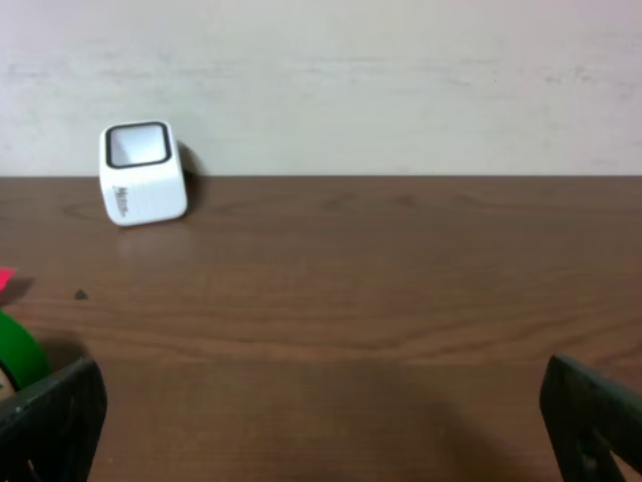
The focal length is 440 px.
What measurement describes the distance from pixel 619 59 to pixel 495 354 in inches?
16.61

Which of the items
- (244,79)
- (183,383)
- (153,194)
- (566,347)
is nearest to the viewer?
(183,383)

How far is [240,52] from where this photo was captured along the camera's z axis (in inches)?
20.70

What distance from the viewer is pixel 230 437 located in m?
0.269

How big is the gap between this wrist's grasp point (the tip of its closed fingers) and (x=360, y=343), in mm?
246

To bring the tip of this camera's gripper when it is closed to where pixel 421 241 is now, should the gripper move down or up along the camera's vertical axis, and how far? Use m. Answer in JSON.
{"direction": "up", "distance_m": 0.034}

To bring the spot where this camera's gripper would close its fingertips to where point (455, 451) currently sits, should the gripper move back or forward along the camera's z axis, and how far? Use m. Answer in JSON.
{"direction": "forward", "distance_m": 0.164}

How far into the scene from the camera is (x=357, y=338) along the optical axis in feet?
1.119

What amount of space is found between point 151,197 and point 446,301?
0.330 meters

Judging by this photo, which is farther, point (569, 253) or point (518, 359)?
point (569, 253)

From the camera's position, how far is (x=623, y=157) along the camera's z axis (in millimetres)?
579

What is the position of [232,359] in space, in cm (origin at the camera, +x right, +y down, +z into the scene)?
(-6.6, 8.8, 32.3)

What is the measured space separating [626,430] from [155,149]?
51.4 centimetres

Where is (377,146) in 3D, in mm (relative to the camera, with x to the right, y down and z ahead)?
(76, -127, 583)

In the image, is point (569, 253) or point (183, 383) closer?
point (183, 383)

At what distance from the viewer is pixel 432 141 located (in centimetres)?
57.7

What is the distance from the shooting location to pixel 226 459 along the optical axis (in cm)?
25.7

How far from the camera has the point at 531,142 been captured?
0.572 metres

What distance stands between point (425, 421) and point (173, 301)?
0.758 ft

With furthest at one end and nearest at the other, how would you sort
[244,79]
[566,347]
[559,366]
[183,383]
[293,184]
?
[293,184] → [244,79] → [566,347] → [183,383] → [559,366]

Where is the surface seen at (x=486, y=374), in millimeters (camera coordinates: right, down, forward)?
(117, 94, 308)

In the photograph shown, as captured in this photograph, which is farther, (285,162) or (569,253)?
(285,162)

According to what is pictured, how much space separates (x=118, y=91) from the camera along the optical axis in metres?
0.555

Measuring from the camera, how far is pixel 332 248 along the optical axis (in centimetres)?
45.2

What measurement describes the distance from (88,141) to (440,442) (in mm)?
574

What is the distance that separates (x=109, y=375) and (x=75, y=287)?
0.128 metres

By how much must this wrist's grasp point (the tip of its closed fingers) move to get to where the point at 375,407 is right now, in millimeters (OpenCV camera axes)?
(37, 75, 191)
